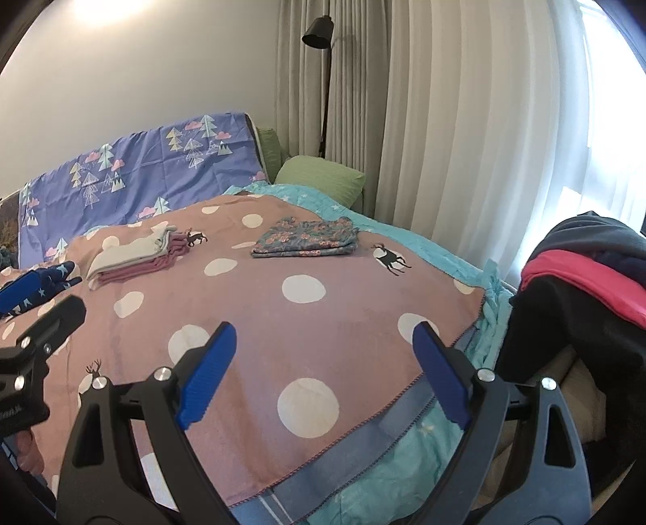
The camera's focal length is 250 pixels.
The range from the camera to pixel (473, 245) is 73.7cm.
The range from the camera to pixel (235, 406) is 22.9cm.
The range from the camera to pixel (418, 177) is 90.3cm.
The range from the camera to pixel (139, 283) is 39.4cm.
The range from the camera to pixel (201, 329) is 31.3cm.
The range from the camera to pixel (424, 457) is 18.6cm.
